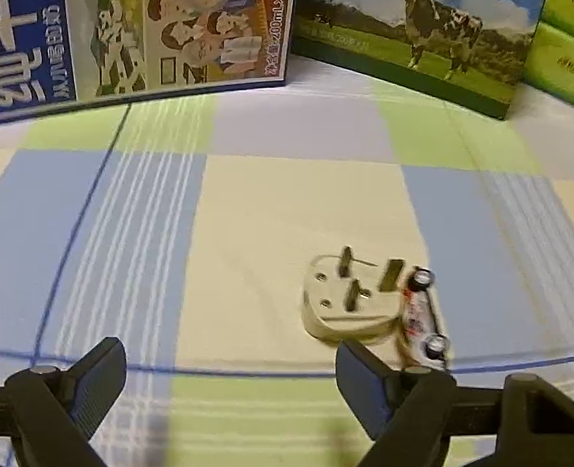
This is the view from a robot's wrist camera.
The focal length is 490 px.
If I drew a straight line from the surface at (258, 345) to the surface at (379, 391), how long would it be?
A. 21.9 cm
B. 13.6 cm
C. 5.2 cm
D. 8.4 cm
B
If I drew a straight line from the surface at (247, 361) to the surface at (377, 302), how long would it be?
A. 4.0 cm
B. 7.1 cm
B
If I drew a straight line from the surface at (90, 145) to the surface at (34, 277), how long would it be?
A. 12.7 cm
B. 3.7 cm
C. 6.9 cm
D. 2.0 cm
A
